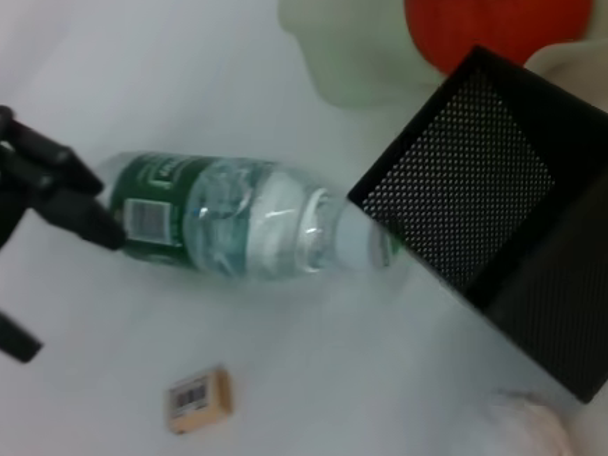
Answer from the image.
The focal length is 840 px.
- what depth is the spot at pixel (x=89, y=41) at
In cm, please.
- 63.0 centimeters
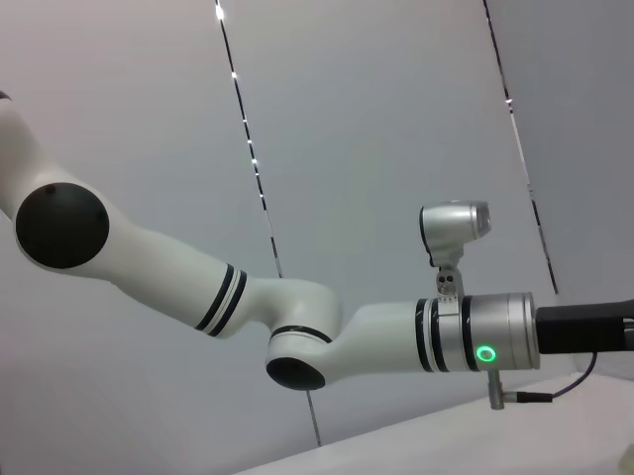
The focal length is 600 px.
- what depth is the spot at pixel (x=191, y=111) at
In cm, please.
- 88.5 centimeters
